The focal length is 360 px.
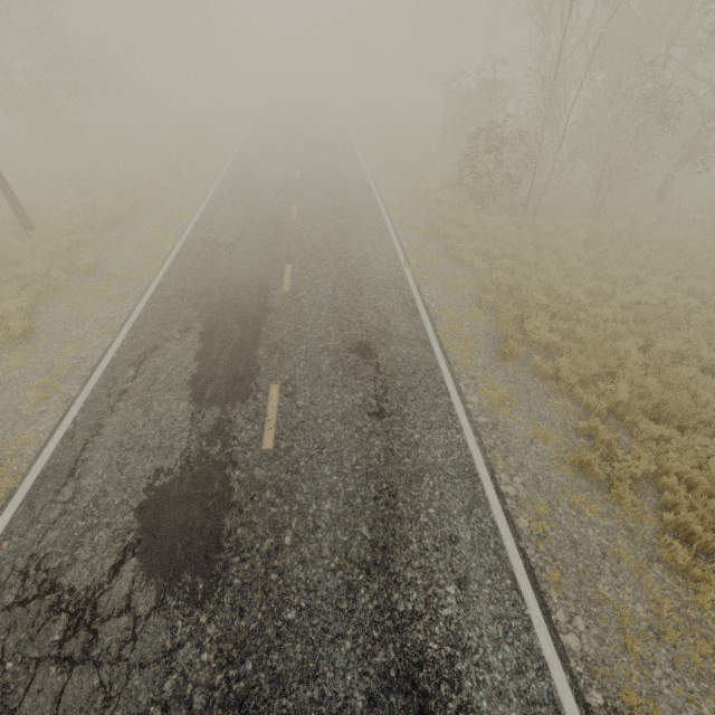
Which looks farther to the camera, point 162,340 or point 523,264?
point 523,264

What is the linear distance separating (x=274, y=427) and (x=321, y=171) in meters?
15.9

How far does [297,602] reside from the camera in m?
4.45

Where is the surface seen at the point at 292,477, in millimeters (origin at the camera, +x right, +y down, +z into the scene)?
(-1040, 1911, 5688)

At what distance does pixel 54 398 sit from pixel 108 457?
2.31m

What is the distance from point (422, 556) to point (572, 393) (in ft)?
16.4

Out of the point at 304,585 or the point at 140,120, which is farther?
the point at 140,120

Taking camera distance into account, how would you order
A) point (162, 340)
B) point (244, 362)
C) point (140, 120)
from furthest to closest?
point (140, 120) → point (162, 340) → point (244, 362)

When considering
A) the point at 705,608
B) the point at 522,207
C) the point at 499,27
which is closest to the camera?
the point at 705,608

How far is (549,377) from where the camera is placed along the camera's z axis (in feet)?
26.1

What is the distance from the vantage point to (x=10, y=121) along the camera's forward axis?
22188 millimetres

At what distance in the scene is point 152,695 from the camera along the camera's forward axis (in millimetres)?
3785

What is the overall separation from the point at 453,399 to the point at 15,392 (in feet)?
28.6

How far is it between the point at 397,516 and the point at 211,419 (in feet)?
11.9

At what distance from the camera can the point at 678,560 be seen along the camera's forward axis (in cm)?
506

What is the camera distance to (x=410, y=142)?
23.3 m

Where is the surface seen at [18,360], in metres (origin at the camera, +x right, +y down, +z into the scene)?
(-7.23, 0.06, 7.62)

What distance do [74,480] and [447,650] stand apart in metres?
5.84

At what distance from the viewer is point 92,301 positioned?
9328 millimetres

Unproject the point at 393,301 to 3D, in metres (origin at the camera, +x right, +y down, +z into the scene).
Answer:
(0.99, -1.54, 9.74)

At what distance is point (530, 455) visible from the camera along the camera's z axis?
6543 mm

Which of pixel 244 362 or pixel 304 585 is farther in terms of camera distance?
pixel 244 362

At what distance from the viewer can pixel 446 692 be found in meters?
3.95
